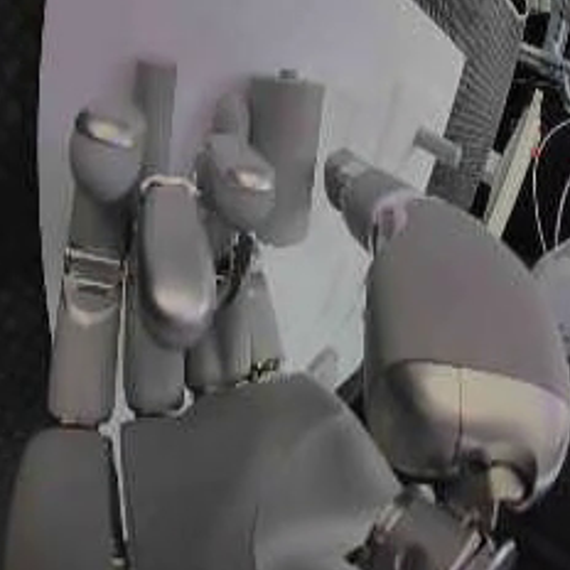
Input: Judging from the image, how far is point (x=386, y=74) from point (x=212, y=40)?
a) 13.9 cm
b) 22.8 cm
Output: a
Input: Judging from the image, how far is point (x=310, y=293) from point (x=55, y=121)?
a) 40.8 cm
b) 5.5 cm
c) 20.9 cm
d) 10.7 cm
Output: c
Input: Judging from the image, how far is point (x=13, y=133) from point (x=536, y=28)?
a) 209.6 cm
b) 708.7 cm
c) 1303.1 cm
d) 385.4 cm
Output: a
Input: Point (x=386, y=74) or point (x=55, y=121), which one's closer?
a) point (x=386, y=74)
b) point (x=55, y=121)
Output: b
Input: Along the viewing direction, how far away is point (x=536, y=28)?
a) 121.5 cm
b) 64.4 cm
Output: a
